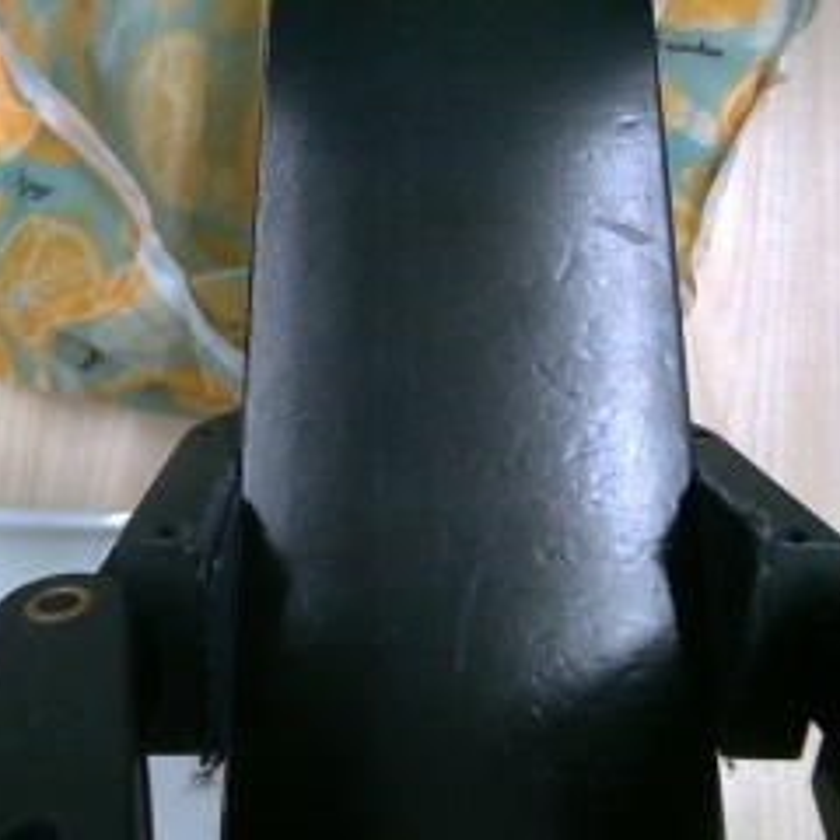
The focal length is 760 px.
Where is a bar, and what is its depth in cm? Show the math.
Location: (460, 435)
Opposite edges: (246, 420), (684, 420)
Size in pixels = 684 − 246 = 438 px
True size ≈ 4.8 cm
Distance from the camera = focal length × true size / size in pixels = 760 × 4.8 / 438 = 8.3 cm
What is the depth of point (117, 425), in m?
0.249
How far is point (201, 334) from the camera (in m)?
0.174
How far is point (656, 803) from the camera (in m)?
0.071
